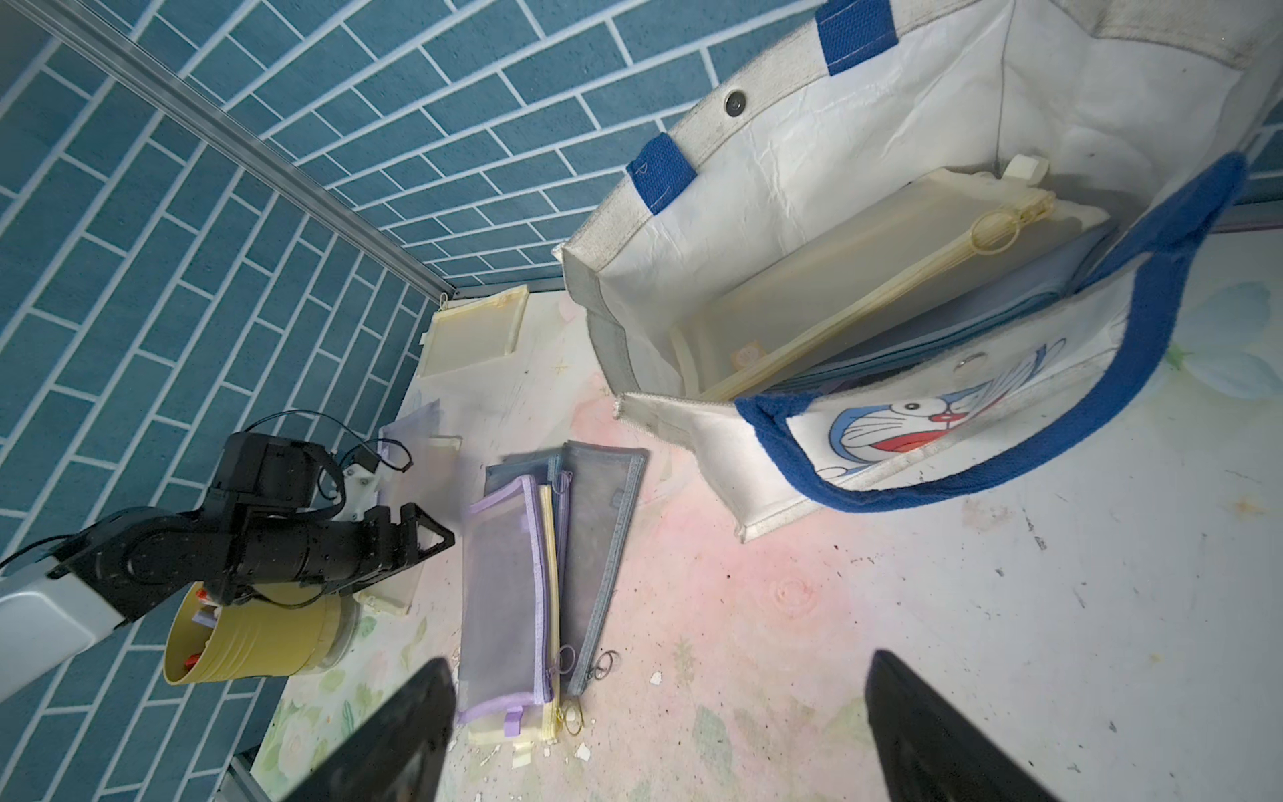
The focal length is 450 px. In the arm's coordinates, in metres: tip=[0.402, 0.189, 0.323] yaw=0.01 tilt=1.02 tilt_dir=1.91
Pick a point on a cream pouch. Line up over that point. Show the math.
Cream pouch: at (869, 277)
Where the gripper would land: (839, 668)
Offset right in the picture ≈ 0.073 m
Offset up in the picture ≈ 0.216 m
Picture right, in the arm's axes = (cos(yaw), sin(yaw)) = (cos(0.01), sin(0.01)) = (1.000, 0.010)
Picture up, in the arm's axes = (-sin(yaw), cos(yaw)) = (-0.010, 1.000)
Move = offset right × picture right + offset up × picture up = 0.073 × (1.000, 0.010) + 0.216 × (-0.010, 1.000) = (0.071, 0.217) m
New position = tip + move = (0.402, 0.189) + (0.071, 0.217) = (0.473, 0.406) m
Distance to move = √(0.071² + 0.217²) = 0.228 m
Lined up before the move (within 0.02 m)? 0.228 ≥ 0.02, so no
